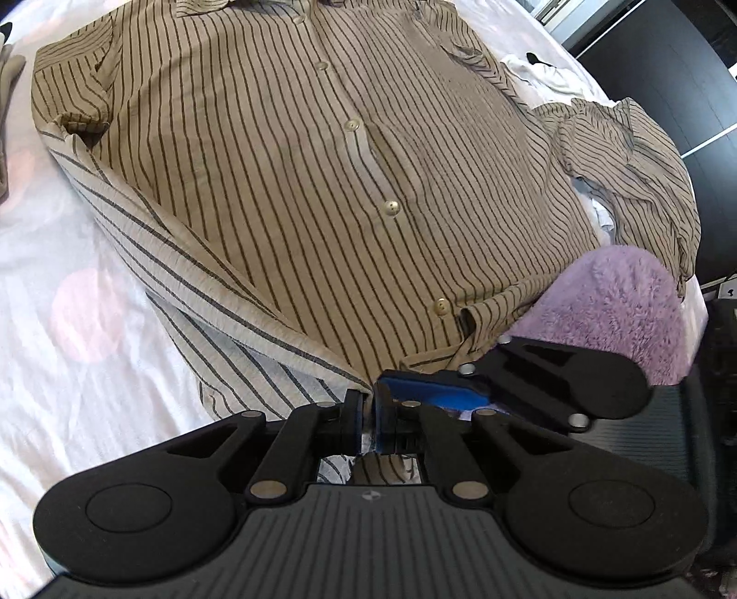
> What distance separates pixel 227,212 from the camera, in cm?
23.3cm
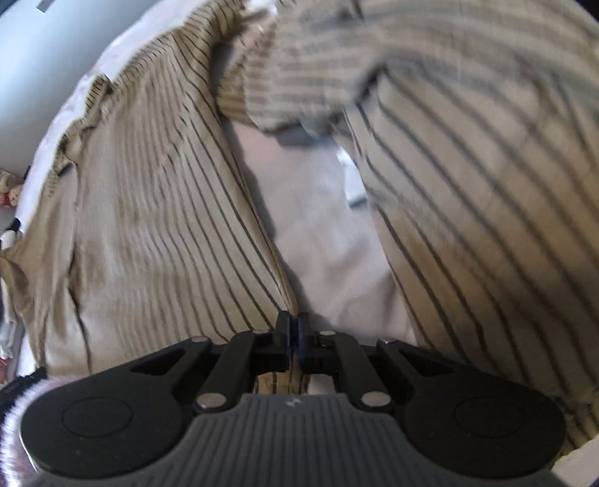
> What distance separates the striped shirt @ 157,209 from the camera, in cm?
24.6cm
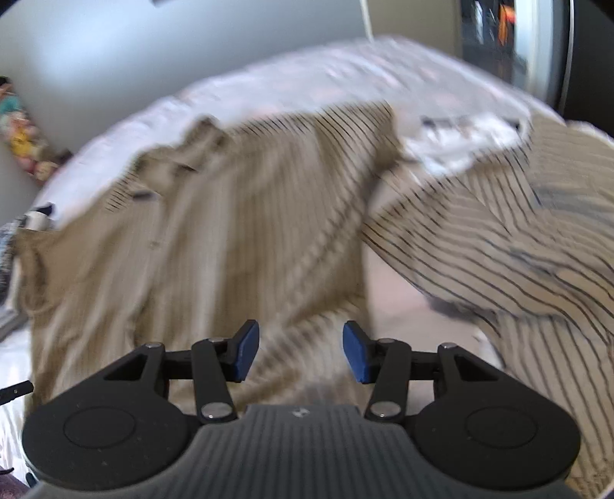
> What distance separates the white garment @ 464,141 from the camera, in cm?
33.5cm
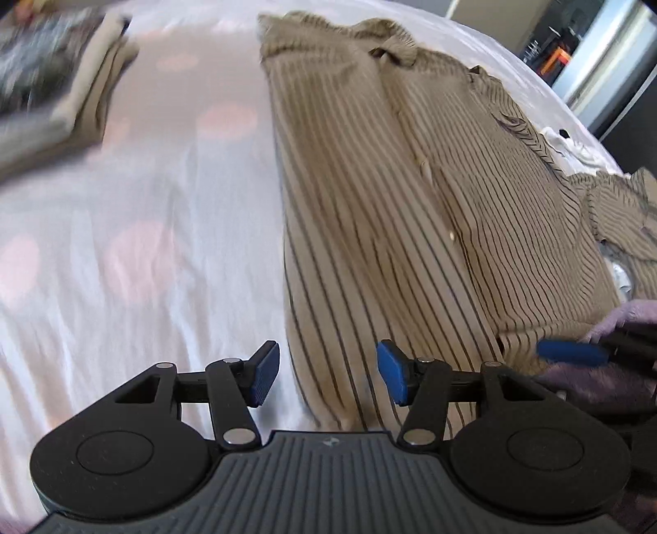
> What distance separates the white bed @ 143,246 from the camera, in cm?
18.8cm
